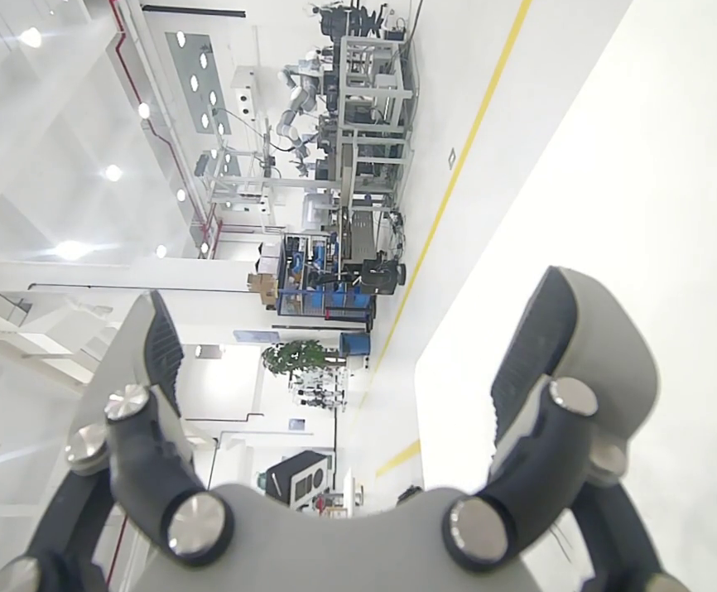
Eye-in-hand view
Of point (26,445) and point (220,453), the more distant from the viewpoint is point (220,453).
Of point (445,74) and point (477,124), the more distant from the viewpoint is point (445,74).
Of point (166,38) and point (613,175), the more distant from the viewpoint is point (166,38).
